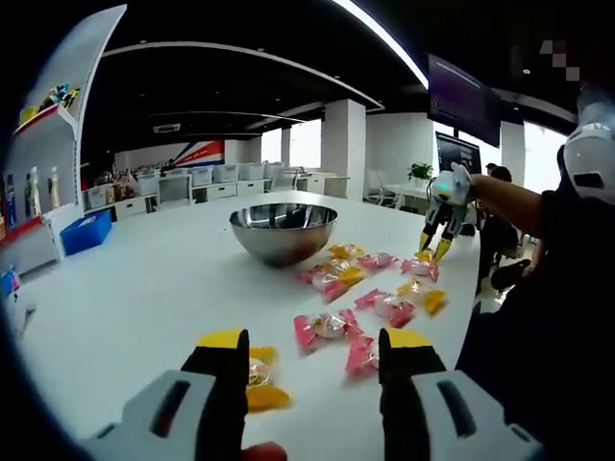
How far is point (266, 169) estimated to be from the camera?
8.746 ft

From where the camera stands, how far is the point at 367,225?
0.629m

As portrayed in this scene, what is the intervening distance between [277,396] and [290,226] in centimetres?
33.5

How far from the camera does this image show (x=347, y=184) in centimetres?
434.0

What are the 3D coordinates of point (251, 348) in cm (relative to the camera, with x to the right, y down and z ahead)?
(-6.5, 11.8, 17.9)

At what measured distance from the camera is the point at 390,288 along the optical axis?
0.973 ft

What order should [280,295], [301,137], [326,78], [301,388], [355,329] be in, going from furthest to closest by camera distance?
[301,137]
[326,78]
[280,295]
[355,329]
[301,388]

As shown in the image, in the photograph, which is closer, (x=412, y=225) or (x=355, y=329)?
(x=355, y=329)

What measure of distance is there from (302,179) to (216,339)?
314.8 centimetres

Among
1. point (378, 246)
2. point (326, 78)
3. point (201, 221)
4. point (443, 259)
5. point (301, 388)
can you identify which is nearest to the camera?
point (301, 388)

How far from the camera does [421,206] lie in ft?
8.109

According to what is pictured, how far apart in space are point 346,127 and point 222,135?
4.497 meters

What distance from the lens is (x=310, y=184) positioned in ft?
10.669

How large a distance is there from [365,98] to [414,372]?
489.3 cm

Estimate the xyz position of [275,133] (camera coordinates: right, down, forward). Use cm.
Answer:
(-125.8, -323.5, 591.3)

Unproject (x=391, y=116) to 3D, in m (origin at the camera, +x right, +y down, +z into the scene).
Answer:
(1.946, -2.954, 4.223)

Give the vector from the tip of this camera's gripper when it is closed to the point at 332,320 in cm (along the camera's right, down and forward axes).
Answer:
(2.2, 4.5, 8.6)

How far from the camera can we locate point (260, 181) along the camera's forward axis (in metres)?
2.616

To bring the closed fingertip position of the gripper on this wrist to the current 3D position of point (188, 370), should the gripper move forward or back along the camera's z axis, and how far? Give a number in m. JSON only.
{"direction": "back", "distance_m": 0.069}

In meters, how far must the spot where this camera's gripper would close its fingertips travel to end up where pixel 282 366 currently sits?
0.093

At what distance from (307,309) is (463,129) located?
3.481 ft

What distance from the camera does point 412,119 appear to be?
3.881 meters

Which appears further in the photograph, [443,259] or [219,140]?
[219,140]

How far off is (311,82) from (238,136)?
3959mm

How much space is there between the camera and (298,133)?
551.1 centimetres

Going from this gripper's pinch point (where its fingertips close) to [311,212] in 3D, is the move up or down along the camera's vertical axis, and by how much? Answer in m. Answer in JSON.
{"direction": "up", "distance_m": 0.096}

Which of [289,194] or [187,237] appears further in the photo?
[289,194]
